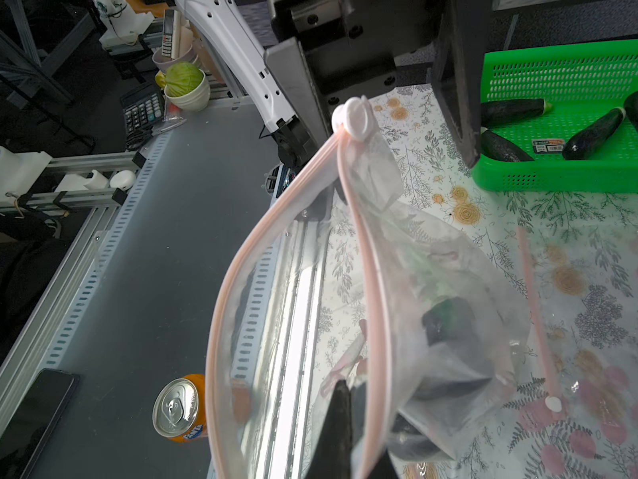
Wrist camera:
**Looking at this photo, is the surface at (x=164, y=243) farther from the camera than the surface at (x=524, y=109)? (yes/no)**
yes

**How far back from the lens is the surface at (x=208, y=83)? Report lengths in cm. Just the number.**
76.0

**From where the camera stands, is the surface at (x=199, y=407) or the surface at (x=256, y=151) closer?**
surface at (x=199, y=407)

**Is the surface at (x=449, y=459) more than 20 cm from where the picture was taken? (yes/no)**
yes

